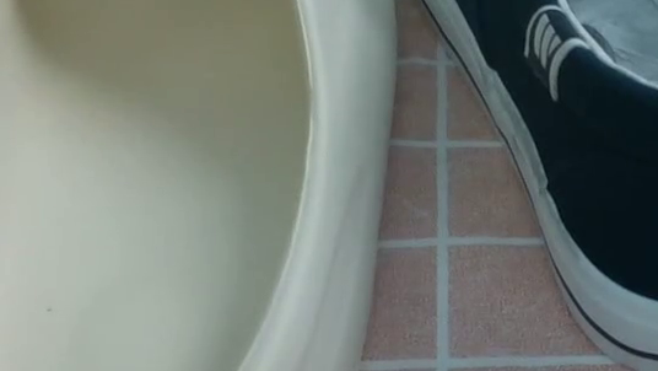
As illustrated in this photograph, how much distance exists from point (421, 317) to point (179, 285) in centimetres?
6.3

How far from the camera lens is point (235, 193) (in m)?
0.318

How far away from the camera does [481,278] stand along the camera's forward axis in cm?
30.3

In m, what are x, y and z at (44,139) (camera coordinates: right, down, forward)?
(-0.076, -0.013, 0.319)

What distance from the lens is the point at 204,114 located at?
0.336 m

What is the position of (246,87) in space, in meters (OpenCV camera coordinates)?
(-0.025, -0.029, 0.343)

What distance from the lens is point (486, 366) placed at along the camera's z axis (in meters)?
0.281

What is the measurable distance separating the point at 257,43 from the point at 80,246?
0.295ft

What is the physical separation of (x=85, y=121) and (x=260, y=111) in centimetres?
4.9

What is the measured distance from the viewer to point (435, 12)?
368mm

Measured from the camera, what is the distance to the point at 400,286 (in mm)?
304

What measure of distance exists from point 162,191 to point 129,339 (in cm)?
4.8

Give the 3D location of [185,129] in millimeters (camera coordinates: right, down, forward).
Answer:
(-41, -16, 332)

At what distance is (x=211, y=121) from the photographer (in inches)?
13.18

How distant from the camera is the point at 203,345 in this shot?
286mm

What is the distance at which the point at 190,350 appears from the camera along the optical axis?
11.23 inches
